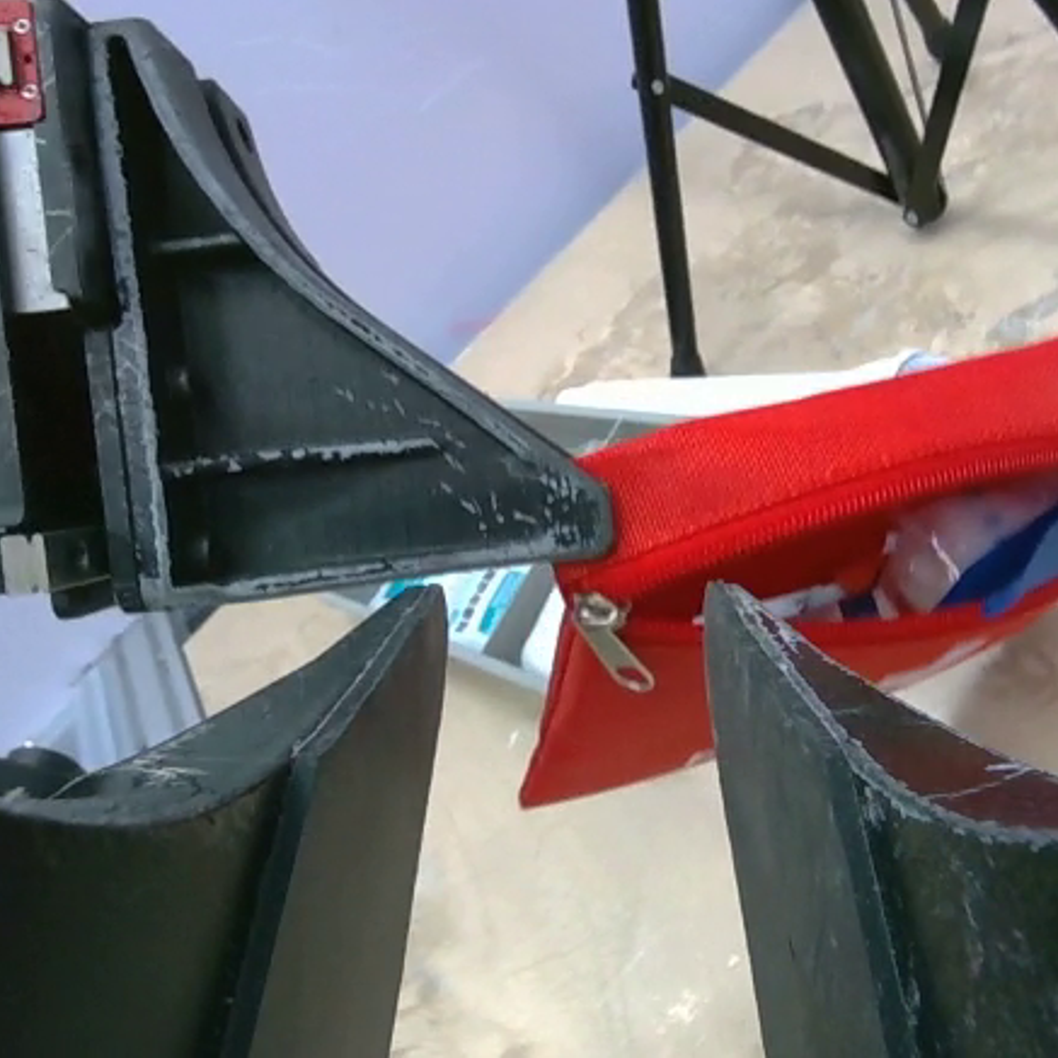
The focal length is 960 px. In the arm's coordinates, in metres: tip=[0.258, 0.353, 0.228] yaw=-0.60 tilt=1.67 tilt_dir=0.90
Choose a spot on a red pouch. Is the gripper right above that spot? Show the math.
Red pouch: pixel (778, 499)
Where the gripper would land: (975, 1002)
Error right in the picture ≈ 0.029 m (measured in the arm's xy plane; from this camera angle, the point appears left of the landing spot)
Error up in the picture ≈ 0.028 m
Picture right, in the arm's axes = (cos(yaw), sin(yaw)) = (cos(-0.60), sin(-0.60)) = (0.825, -0.565)
Picture up, in the arm's axes = (-sin(yaw), cos(yaw)) = (0.565, 0.825)
Move = error right · picture right + error up · picture up = 0.029 · (0.825, -0.565) + 0.028 · (0.565, 0.825) = (0.040, 0.007) m
New position = tip + move = (0.258, 0.353) + (0.040, 0.007) = (0.298, 0.360) m
Distance to move = √(0.040² + 0.007²) = 0.041 m
Lined up (within 0.02 m)? 0.041 ≥ 0.02, so no
